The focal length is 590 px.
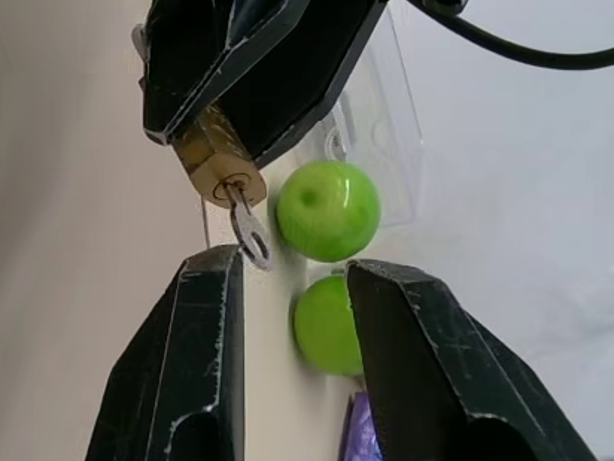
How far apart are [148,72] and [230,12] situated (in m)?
0.020

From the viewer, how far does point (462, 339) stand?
72mm

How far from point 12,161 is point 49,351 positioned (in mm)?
61

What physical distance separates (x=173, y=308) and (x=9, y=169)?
0.131 metres

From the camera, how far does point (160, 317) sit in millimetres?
73

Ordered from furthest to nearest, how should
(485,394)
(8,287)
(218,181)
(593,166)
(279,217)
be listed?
1. (593,166)
2. (279,217)
3. (8,287)
4. (218,181)
5. (485,394)

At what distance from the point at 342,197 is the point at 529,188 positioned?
1.048ft

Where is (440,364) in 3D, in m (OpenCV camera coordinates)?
(0.015, 0.015, 0.068)

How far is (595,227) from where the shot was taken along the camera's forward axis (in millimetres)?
609

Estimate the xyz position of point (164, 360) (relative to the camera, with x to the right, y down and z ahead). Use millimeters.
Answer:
(-16, 15, 65)

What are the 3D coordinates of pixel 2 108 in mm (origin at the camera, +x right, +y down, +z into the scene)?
(-97, -39, 179)

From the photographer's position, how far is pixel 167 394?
62mm

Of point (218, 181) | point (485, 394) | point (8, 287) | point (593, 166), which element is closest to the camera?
point (485, 394)

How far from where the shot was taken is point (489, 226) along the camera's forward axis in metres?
0.641

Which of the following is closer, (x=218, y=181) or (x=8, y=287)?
(x=218, y=181)

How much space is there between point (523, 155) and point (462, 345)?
0.605 metres

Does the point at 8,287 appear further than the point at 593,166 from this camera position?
No

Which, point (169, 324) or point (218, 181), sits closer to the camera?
point (169, 324)

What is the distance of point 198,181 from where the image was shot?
0.355ft

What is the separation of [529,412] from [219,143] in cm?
6.7

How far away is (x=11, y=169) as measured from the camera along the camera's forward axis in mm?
177

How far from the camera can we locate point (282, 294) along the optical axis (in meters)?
0.406

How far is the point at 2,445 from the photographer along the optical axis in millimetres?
153
